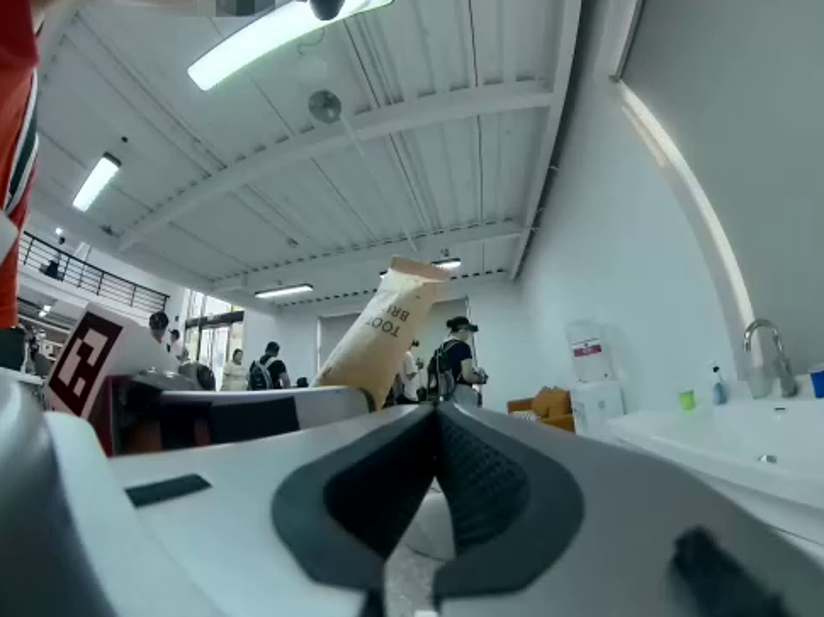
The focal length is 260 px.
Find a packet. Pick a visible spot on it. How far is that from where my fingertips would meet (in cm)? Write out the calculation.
Where the fingertips would meet: at (418, 398), depth: about 10.7 cm
Packet: at (376, 328), depth: about 15.0 cm
Forward = object depth - fingertip depth = 15.0 - 10.7 = 4.3 cm
Right of the fingertips: about -2.8 cm
Down from the fingertips: about -2.2 cm
Distance = sqrt(forward^2 + right^2 + down^2) = sqrt(4.3^2 + (-2.8)^2 + (-2.2)^2) = 5.6 cm
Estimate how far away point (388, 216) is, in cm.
303.5
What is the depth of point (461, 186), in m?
2.657
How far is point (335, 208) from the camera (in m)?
2.747
